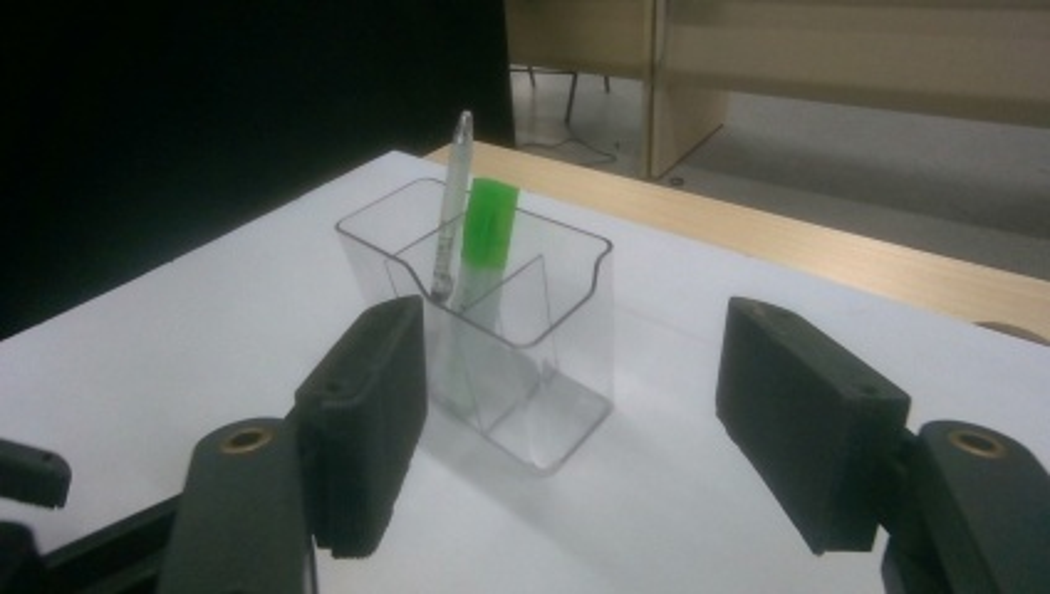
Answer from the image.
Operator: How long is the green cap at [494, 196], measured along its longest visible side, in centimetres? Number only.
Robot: 4.1
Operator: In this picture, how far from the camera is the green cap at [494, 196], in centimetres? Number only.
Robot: 25.1
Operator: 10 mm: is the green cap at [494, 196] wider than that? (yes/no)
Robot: Yes
